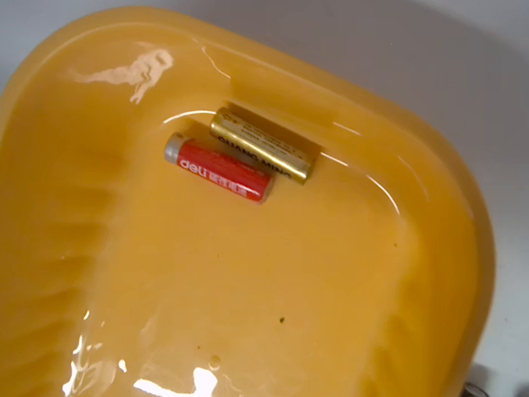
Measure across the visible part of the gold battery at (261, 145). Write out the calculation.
Real size ≈ 4.7 cm
Edges: (212, 118), (309, 172)
Size in pixels = sqrt((309 - 212)^2 + (172 - 118)^2) = 111 px
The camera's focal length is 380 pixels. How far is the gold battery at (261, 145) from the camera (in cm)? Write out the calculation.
Depth = focal length * real size / size in pixels = 380 * 4.7 / 111 = 16.1 cm
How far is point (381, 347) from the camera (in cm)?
17.6
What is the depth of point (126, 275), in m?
0.181
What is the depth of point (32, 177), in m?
0.132
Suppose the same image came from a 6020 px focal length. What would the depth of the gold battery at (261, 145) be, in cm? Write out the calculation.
Depth = focal length * real size / size in pixels = 6020 * 4.7 / 111 = 254.9 cm
